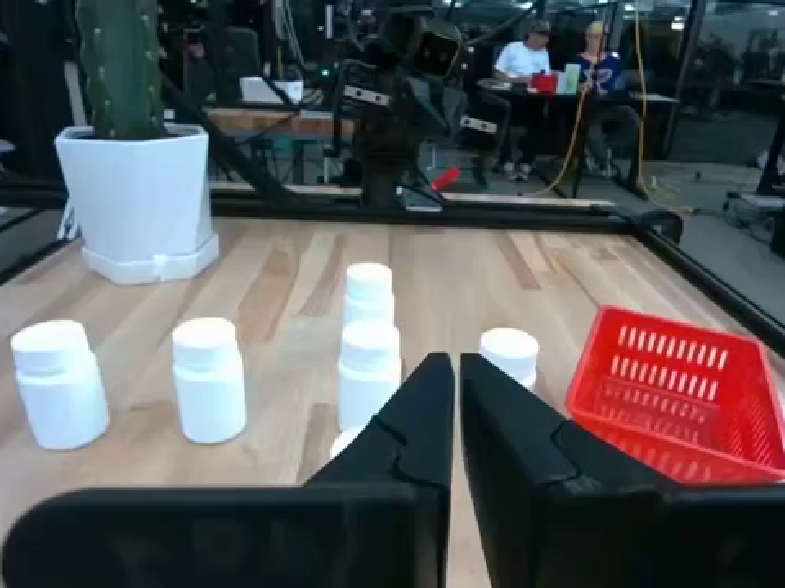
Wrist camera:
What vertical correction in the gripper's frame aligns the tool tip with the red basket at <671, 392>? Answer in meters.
0.156 down
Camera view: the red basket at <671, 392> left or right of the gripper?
right
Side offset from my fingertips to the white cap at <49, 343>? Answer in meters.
0.215 left
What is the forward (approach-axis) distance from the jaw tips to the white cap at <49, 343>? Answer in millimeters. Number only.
169
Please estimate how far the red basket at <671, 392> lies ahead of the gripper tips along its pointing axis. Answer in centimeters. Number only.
24.9
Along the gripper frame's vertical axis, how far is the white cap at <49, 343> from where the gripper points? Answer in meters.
0.076 down
